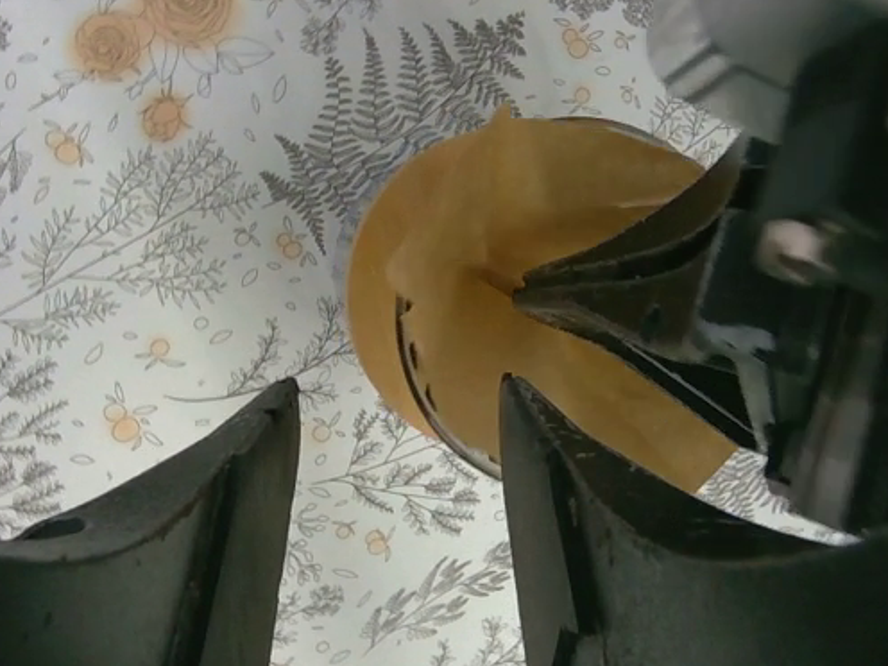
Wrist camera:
**depth from camera for the brown paper coffee filter located at (516, 196)**
19.8 cm.

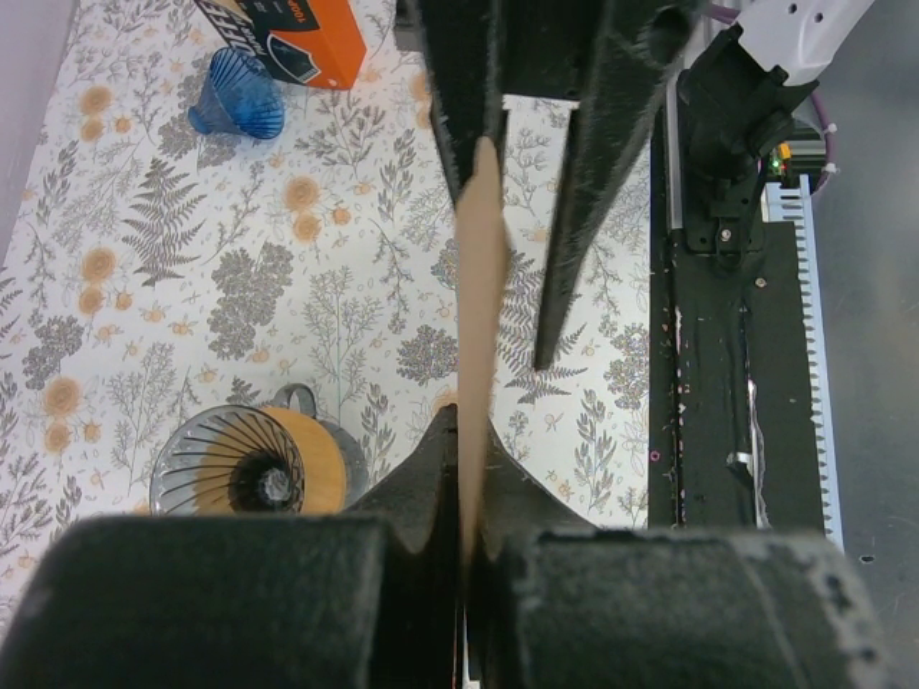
**depth from camera for the thin brown paper coffee filter**
11.1 cm.

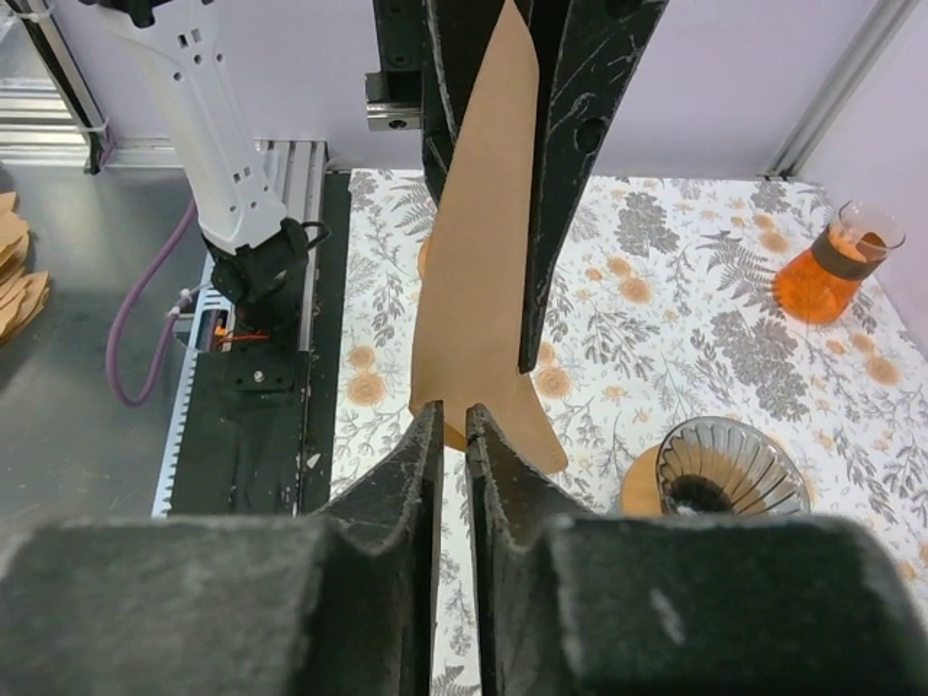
**depth from camera for the thin brown paper coffee filter located at (469, 319)**
15.5 cm.

